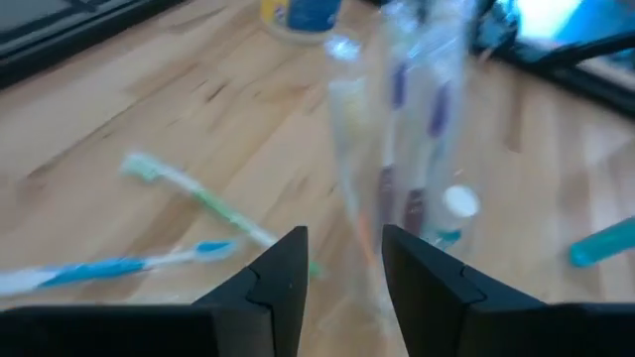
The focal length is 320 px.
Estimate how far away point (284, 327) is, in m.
0.066
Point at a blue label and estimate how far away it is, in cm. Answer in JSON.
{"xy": [312, 16], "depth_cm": 40.7}
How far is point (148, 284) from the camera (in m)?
0.225
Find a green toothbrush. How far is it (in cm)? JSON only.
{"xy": [142, 165], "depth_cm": 27.8}
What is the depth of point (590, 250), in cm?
30.4
